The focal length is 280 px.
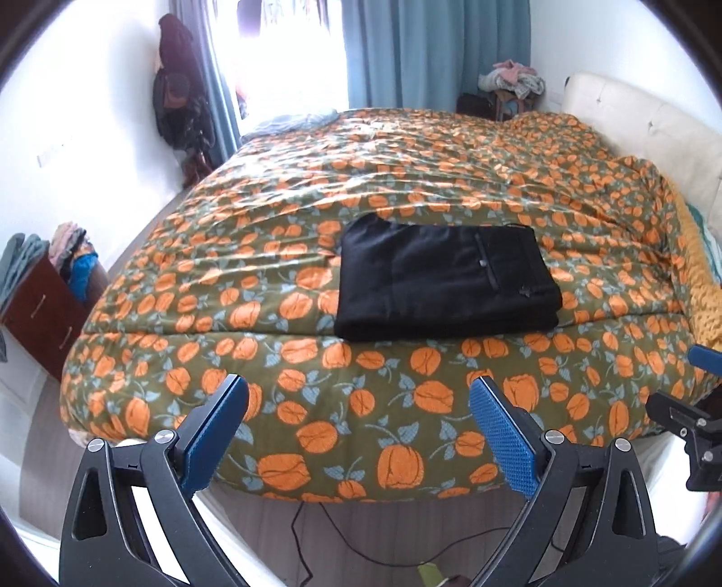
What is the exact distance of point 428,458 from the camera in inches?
8.90

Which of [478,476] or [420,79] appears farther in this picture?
[420,79]

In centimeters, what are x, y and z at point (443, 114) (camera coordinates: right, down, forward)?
(49.0, -103.9, 127.1)

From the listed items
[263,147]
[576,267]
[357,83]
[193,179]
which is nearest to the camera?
[576,267]

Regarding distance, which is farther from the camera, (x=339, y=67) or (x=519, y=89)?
(x=339, y=67)

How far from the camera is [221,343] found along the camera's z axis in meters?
0.328

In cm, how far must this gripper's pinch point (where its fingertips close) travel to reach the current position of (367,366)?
16.7

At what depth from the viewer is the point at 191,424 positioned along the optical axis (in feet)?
0.236

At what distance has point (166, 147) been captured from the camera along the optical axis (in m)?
1.808

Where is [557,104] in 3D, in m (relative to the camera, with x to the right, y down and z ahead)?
(1.525, -1.469, 1.304)

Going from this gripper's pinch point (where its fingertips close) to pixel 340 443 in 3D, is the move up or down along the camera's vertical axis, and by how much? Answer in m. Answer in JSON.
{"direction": "down", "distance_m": 0.105}

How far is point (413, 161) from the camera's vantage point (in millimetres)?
751

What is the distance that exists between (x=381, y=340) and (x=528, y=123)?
5.037ft

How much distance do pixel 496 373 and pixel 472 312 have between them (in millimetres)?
76

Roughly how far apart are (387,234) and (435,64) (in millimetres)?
2165

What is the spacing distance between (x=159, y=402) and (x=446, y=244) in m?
0.446

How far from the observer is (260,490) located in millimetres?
227

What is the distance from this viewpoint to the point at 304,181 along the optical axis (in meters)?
0.671

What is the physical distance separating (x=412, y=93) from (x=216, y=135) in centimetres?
179.2

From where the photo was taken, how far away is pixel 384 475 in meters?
0.224

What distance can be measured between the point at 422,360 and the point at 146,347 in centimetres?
39.4

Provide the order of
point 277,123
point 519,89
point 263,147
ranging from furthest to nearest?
1. point 519,89
2. point 277,123
3. point 263,147

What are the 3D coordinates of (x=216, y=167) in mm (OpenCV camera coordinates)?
(-1387, -1289, 2275)

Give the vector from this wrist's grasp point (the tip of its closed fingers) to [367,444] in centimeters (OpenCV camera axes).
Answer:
(1.0, 10.5, 10.8)

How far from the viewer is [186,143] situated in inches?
71.95

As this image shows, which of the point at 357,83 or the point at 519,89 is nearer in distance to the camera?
the point at 519,89

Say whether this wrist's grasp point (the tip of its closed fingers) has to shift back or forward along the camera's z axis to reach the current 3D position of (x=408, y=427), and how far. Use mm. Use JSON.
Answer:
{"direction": "forward", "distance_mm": 114}
